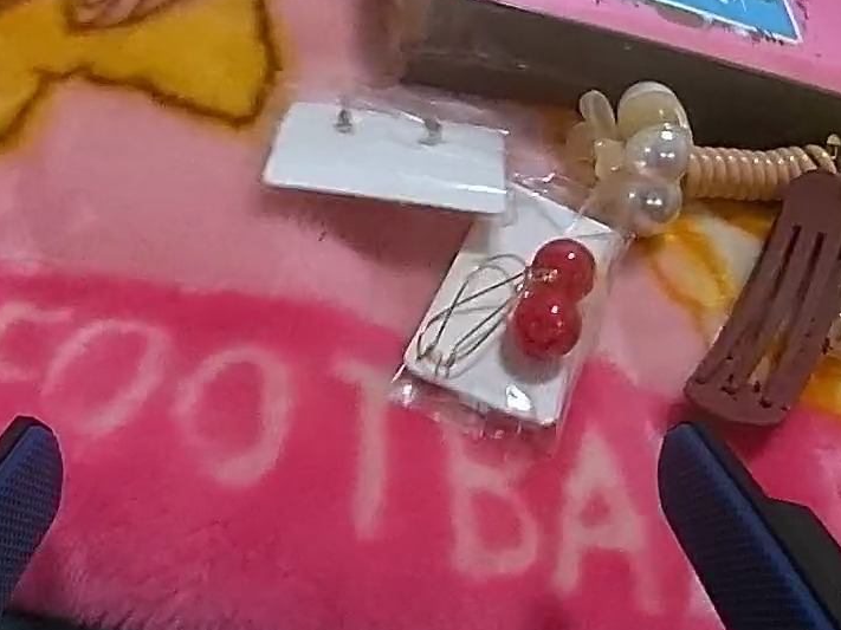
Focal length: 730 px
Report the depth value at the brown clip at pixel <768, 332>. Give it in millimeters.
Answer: 191
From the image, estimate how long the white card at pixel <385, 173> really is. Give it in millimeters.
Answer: 66
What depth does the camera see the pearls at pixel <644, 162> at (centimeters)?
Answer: 19
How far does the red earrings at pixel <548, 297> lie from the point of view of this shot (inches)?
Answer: 7
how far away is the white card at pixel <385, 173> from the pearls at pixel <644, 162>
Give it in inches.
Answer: 3
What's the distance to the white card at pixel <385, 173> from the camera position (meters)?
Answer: 0.20
